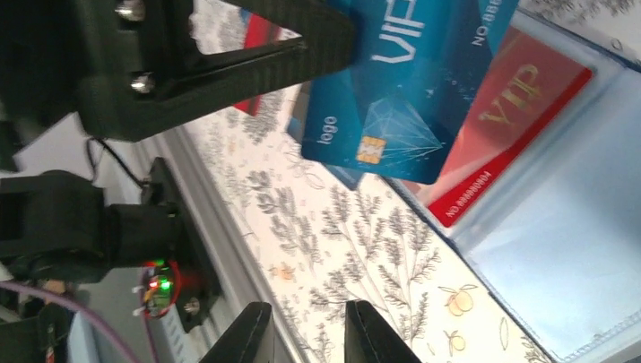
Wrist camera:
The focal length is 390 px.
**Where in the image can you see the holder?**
(588,235)

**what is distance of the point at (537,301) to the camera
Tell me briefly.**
Measured from the camera, the point at (537,301) is 6.2 inches away.

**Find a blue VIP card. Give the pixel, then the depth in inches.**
(400,73), 4.8 inches

